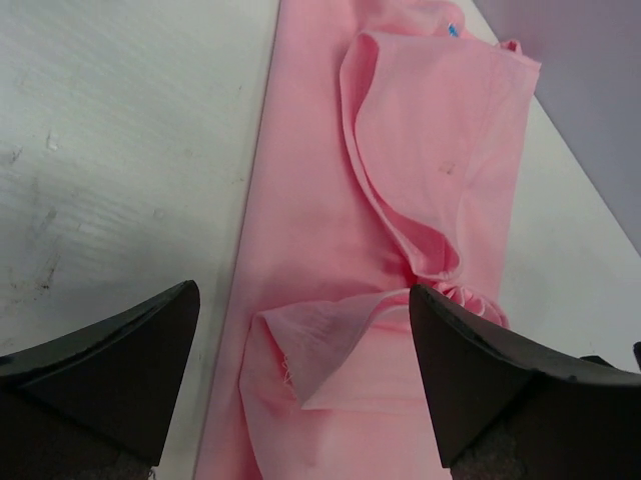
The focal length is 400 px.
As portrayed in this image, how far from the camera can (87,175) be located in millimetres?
144

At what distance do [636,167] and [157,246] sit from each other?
18.35 inches

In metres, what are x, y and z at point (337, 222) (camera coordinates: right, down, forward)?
(0.010, -0.012, 0.215)

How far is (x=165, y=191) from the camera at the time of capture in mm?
161

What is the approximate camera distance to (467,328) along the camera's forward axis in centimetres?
9.7

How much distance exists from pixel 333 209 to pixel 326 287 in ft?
0.138

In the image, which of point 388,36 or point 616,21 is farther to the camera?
point 616,21

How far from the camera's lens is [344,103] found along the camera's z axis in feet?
0.684

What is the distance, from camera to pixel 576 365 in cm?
7.4

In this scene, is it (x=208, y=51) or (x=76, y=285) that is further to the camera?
(x=208, y=51)

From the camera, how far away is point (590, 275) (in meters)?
0.453

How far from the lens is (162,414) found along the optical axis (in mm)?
115

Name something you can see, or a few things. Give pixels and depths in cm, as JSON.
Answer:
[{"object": "pink t-shirt", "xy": [330, 200], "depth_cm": 21.2}]

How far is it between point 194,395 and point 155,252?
0.065 metres

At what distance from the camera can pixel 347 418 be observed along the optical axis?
22.6 centimetres

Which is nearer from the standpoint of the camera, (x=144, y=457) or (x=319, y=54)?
(x=144, y=457)

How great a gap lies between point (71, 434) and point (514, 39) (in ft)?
1.201

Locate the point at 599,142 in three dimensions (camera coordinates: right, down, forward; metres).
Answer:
(0.278, -0.101, 0.384)
